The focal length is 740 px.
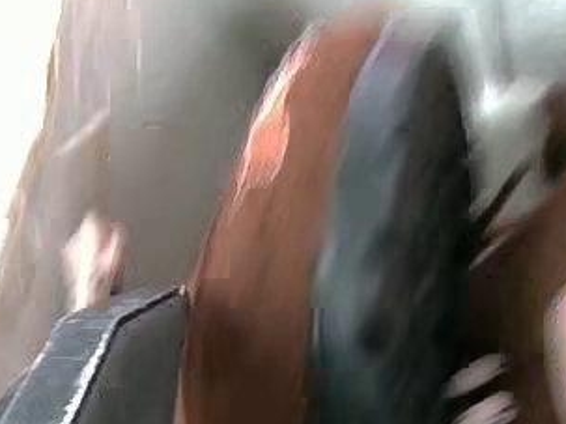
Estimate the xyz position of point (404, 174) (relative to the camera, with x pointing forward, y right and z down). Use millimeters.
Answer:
(115, 19, -6)

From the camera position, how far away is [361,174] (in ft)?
0.355

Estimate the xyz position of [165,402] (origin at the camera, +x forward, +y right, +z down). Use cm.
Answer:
(10.0, -1.6, 2.6)

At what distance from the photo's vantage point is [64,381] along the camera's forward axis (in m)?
0.070

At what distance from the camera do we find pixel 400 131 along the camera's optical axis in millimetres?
115

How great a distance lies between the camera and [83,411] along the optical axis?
0.067 m

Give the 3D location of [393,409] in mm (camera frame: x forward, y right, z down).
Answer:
(113, 17, 31)

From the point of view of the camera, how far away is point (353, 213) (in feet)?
0.347

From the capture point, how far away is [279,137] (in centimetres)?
11.7

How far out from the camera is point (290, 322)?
10.4cm

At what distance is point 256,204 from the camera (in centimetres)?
11.4

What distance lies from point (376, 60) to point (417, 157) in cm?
1.7

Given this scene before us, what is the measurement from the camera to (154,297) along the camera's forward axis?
10.0 cm

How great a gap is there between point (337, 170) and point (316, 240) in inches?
0.43
